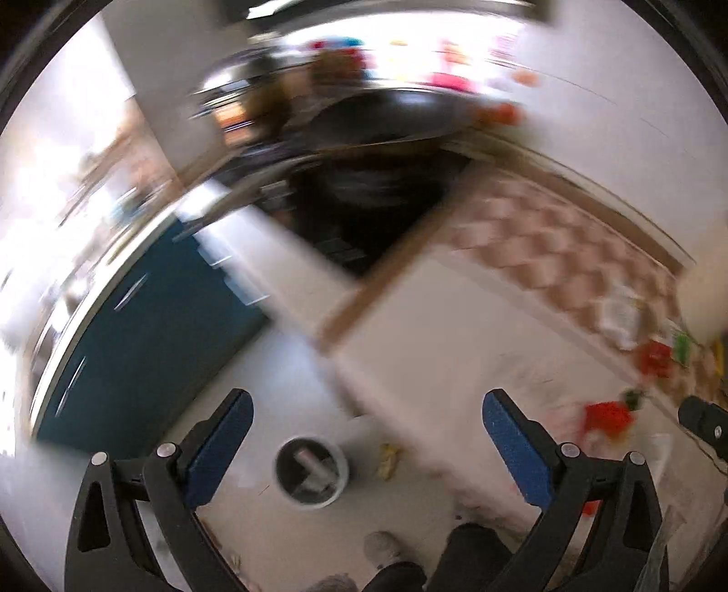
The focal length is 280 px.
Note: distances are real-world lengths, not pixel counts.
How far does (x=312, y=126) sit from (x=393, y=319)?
368 millimetres

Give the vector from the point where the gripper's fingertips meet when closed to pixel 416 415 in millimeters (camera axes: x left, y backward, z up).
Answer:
(-57, -139, -81)

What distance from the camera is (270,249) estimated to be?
17.41 inches

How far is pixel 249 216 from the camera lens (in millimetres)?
511

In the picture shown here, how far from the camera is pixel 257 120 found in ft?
1.721

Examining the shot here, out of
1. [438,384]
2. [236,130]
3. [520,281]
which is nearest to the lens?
[438,384]

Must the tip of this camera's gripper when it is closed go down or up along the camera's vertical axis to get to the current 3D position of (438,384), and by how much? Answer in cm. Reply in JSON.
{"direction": "down", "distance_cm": 4.9}

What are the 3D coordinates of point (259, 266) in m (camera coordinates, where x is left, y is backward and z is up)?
(0.169, -0.429, 0.065)

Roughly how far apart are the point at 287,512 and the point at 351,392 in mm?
884

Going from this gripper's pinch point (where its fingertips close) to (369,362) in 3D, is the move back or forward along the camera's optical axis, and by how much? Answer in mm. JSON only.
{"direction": "forward", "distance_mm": 179}

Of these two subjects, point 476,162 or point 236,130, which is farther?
point 236,130

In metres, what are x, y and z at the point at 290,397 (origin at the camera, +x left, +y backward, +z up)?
(0.294, -1.071, -0.377)

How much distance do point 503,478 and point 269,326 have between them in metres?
1.204

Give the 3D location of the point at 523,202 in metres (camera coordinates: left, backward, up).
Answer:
(-0.283, -0.400, 0.181)

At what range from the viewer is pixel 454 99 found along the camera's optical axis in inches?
14.79

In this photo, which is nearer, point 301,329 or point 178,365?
point 301,329

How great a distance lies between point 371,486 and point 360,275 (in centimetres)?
82.4

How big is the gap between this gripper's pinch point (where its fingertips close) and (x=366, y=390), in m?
0.183

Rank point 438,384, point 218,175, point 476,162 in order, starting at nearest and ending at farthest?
point 438,384, point 476,162, point 218,175

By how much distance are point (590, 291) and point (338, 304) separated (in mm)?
363

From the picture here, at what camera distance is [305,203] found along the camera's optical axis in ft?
1.606

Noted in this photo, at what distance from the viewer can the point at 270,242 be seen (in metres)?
0.452

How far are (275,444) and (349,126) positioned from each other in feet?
3.593

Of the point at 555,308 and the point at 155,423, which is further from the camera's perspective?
the point at 155,423

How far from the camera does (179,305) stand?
2.782 feet

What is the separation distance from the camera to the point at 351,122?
1.493 ft

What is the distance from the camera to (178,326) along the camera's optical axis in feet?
2.888
